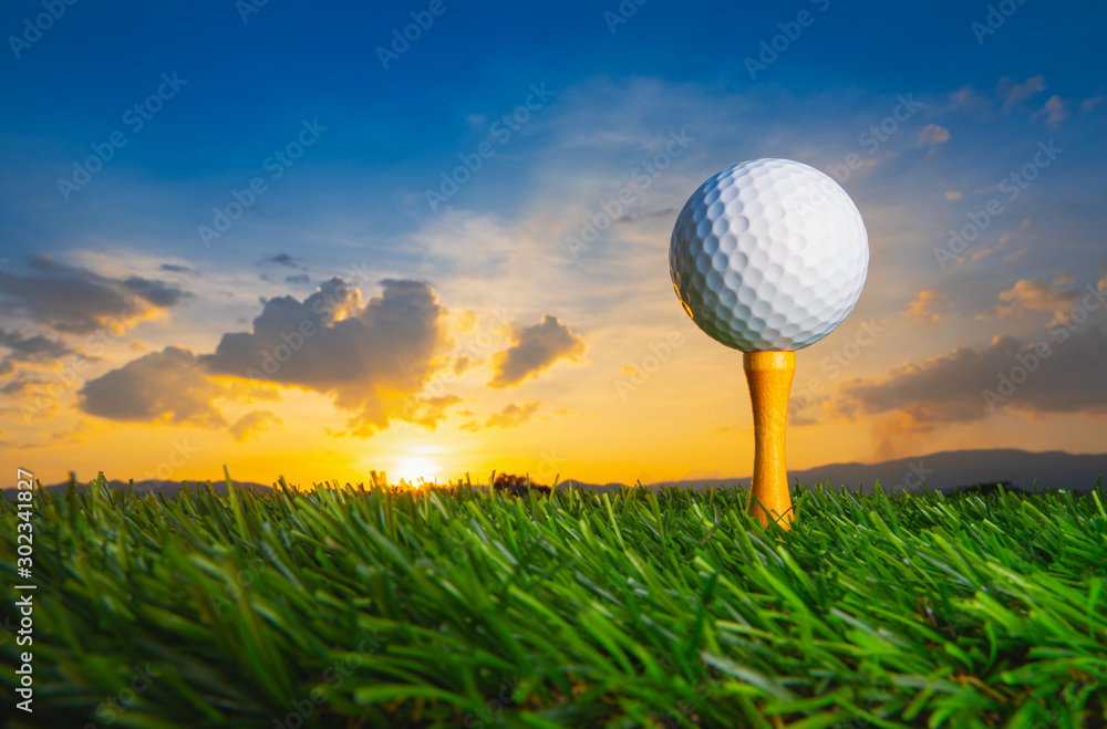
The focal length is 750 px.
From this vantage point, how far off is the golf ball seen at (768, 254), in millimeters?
It's 159 millimeters away.
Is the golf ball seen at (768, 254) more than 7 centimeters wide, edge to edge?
No
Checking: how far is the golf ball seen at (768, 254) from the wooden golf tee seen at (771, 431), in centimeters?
It's about 3.8 centimeters.
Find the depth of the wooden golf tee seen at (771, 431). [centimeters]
I'd estimate 15.8 centimeters.
